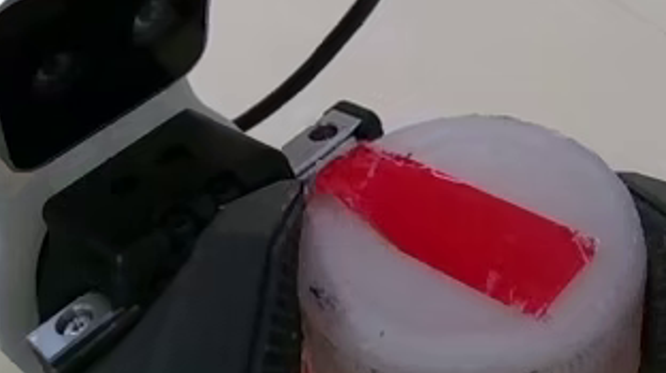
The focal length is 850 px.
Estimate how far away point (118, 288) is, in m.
0.144
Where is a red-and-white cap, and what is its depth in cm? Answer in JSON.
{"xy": [468, 286], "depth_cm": 8.3}
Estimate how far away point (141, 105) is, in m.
0.158
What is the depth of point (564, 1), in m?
0.464
